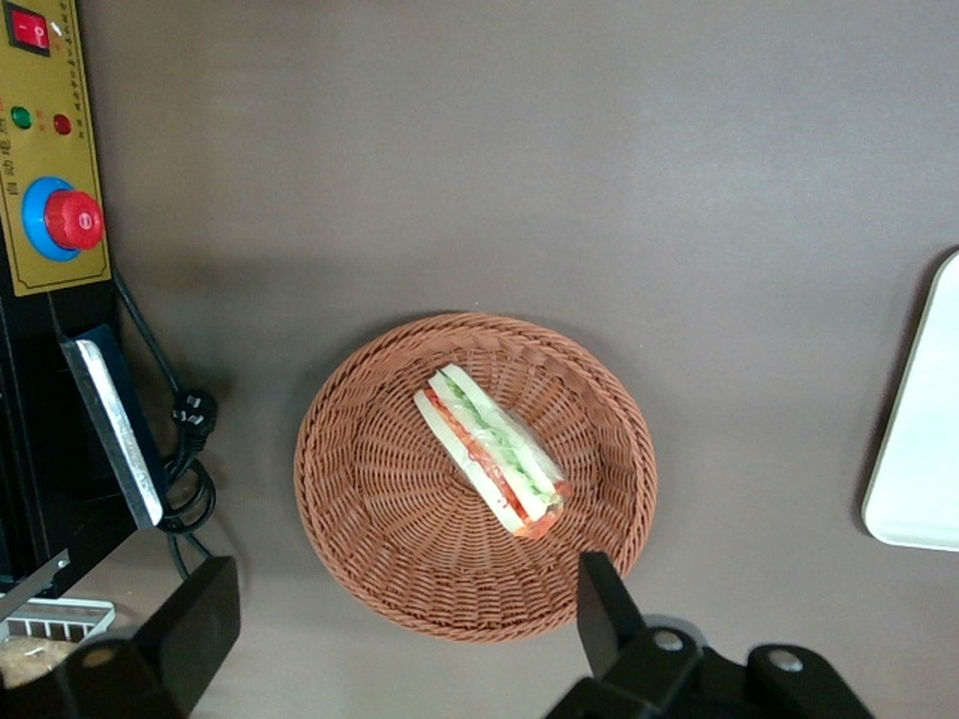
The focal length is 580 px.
width of the sandwich in scene = 5.6 cm.
pixel of the basket = (361, 496)
